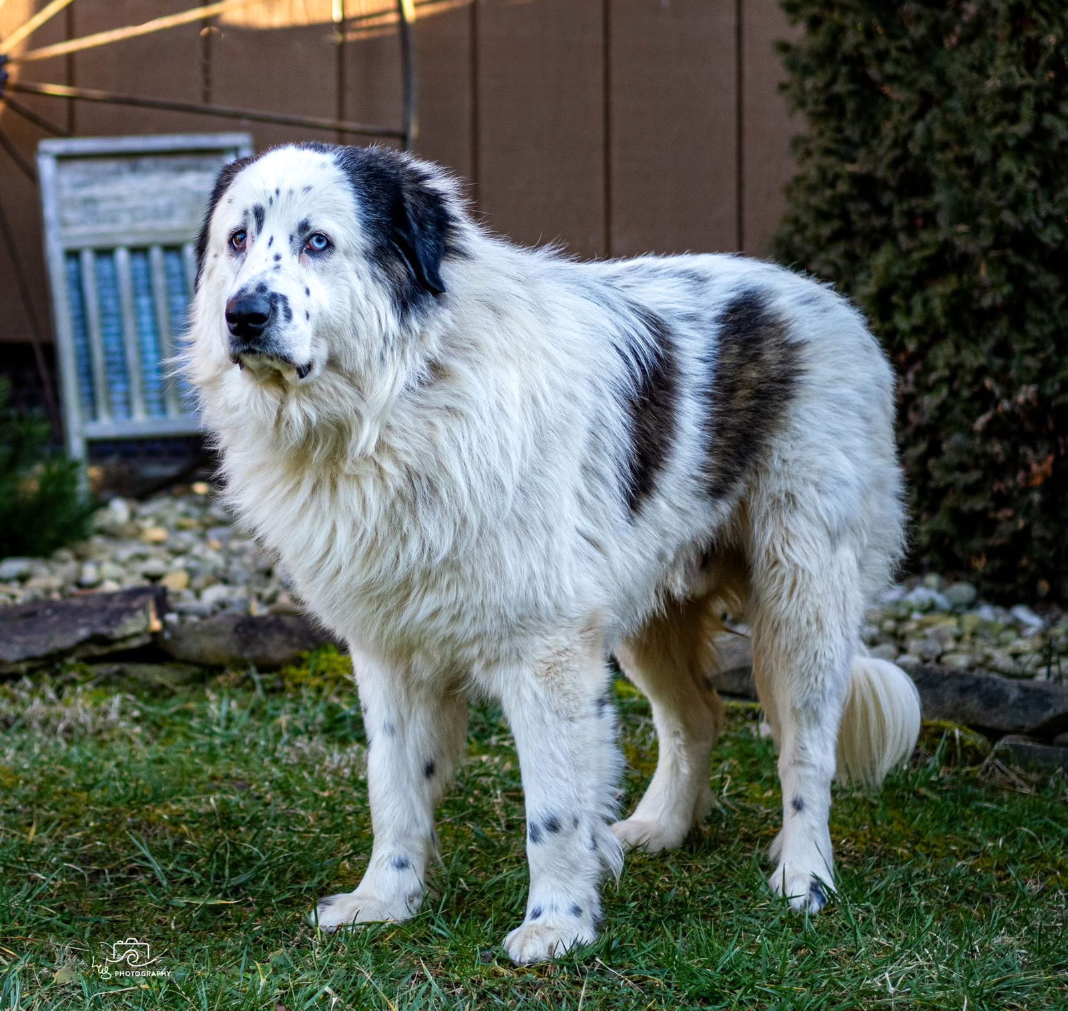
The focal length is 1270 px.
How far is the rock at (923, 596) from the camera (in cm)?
443.0
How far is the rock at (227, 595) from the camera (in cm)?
460.9
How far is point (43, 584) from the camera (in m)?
4.586
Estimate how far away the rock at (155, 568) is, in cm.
478.5
